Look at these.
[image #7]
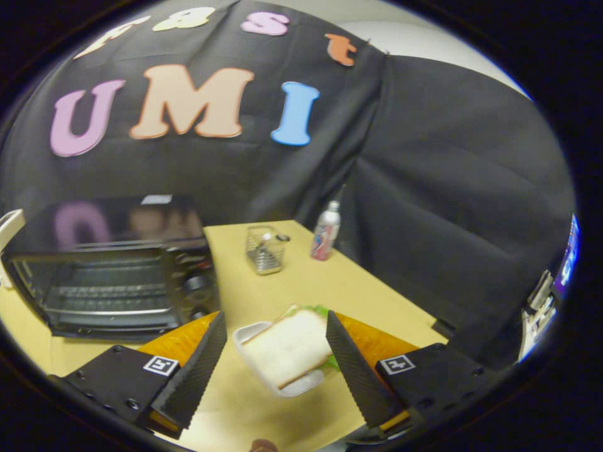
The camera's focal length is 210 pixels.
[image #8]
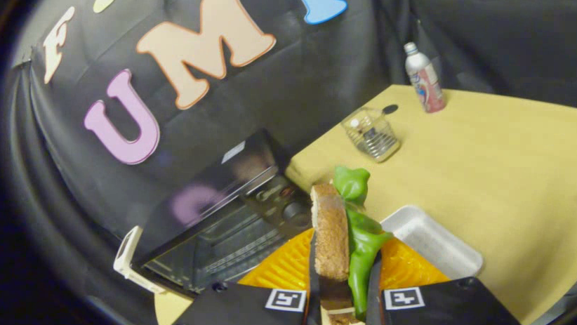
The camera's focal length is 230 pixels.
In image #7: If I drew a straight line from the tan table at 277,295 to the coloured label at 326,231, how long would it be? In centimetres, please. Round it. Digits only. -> 25
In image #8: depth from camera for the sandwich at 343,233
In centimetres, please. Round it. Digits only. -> 11
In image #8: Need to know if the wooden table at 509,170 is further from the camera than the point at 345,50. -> no
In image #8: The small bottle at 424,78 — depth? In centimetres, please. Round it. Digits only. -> 40
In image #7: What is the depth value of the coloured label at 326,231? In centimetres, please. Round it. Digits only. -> 57
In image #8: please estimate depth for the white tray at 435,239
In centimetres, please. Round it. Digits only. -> 23
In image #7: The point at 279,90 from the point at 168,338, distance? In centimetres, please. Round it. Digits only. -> 81
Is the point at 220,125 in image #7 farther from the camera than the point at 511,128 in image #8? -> yes
